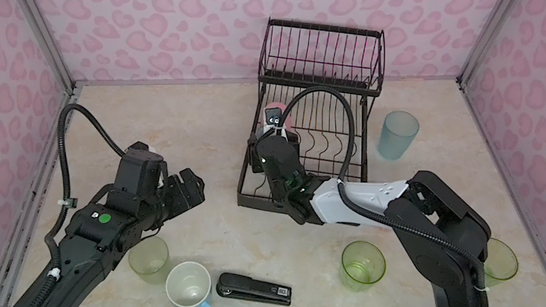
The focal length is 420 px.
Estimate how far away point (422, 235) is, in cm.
48.6
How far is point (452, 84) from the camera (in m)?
1.227
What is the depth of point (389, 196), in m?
0.573
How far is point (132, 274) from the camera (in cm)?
79.0
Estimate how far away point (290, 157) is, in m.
0.724
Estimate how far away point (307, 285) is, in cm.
85.6
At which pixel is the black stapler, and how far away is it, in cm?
(239, 286), 80.7 cm
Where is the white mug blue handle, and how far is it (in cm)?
(188, 285), 84.9 cm
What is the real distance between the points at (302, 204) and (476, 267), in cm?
28.7
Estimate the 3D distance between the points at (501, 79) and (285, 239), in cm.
73.7
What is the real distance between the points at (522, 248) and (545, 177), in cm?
17.2
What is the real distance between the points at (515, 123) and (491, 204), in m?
0.236
